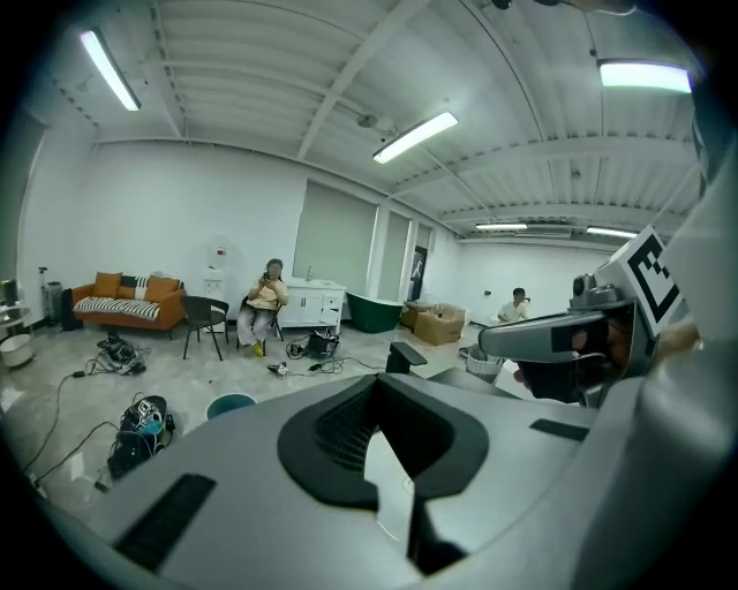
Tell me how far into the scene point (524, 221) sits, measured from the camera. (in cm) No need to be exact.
297 cm.
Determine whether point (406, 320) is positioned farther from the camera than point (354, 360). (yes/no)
Yes.
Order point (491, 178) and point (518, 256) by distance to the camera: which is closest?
Point (491, 178) sits closer.
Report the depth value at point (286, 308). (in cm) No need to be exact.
I'd say 215 cm.
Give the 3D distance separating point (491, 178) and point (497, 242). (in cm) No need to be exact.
About 253 cm apart.
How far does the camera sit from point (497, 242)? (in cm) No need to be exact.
Looks like 398 cm.
